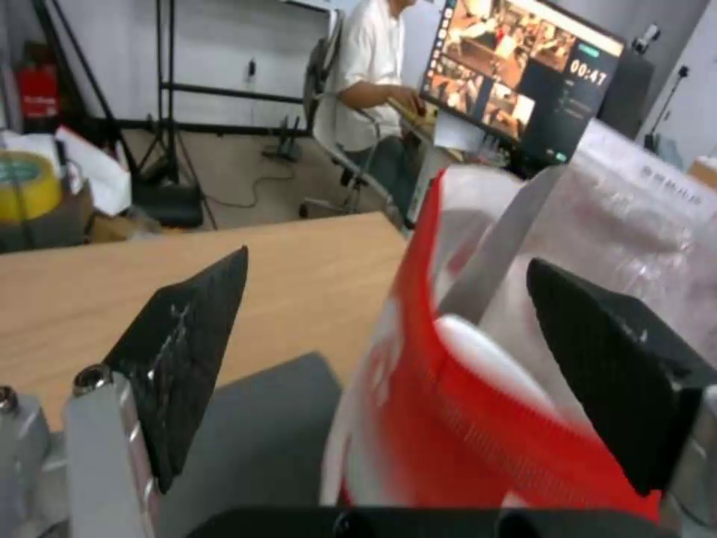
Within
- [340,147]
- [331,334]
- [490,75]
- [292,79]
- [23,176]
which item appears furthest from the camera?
[292,79]

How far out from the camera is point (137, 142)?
241.1 cm

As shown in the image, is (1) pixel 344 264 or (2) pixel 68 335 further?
(1) pixel 344 264

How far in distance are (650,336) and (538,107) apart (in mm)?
1421

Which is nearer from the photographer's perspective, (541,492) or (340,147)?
(541,492)

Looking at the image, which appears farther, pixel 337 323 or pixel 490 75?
pixel 490 75

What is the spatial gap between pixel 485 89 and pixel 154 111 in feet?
7.51

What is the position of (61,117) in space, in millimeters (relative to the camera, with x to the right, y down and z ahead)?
(-1659, -636, 2003)

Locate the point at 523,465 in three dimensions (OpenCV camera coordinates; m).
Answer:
(0.072, 0.064, 0.158)

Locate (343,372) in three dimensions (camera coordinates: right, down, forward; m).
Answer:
(-0.021, 0.111, 0.523)

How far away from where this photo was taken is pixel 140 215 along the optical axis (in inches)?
66.68

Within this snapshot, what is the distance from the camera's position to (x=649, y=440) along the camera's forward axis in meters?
0.08

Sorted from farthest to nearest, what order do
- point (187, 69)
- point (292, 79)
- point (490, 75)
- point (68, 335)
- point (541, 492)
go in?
point (292, 79)
point (187, 69)
point (490, 75)
point (68, 335)
point (541, 492)

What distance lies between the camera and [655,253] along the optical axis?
1.139 feet

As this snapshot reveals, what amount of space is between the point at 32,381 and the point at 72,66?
8.050ft

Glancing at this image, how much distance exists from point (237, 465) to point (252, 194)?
2.14 m

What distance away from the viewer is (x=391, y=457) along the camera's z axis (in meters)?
0.20

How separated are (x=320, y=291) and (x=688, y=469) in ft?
1.87

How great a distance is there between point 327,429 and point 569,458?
339mm

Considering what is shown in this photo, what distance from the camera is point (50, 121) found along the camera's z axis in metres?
1.94

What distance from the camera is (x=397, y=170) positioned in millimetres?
1825

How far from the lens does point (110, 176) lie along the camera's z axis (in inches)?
60.59

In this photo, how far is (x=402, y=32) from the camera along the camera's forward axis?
2.05 m
